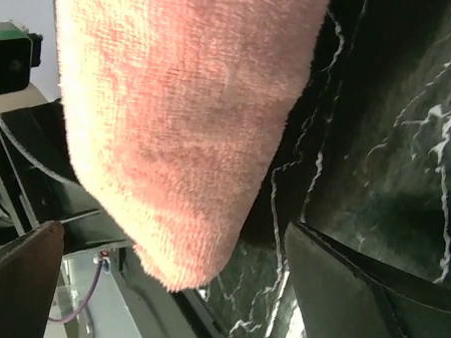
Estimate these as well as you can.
Counting only the direction the gripper points, the towel at (187, 33) is ahead of the jaw tips by 2.4 cm.
Compared with the fingertips, the towel at (187, 33) sits off to the side by 0.5 cm right.
